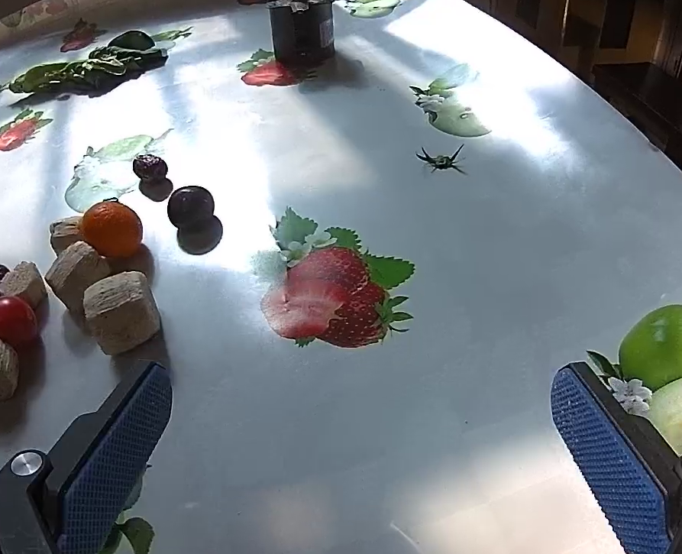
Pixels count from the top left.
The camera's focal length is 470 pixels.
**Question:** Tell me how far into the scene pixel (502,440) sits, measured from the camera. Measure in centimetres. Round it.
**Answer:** 17 cm.

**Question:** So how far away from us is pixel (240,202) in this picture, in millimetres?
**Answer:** 266 mm.

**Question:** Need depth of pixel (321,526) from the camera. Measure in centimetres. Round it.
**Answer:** 15 cm.

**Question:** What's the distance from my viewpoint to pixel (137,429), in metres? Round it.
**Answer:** 0.09 m.

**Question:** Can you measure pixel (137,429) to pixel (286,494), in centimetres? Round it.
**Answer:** 8 cm.

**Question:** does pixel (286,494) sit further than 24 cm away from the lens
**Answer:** Nope.

